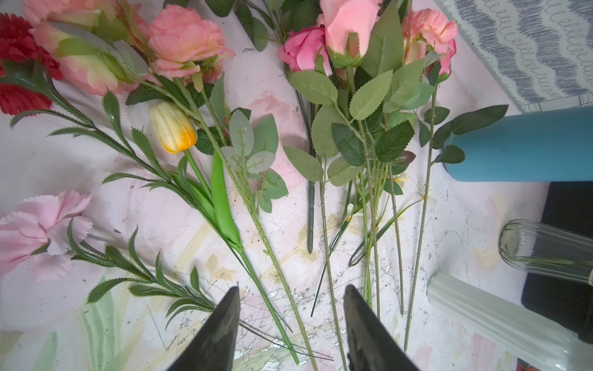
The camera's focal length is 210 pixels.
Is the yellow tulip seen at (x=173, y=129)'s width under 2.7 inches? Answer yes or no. yes
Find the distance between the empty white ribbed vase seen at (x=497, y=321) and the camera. 11.1 inches
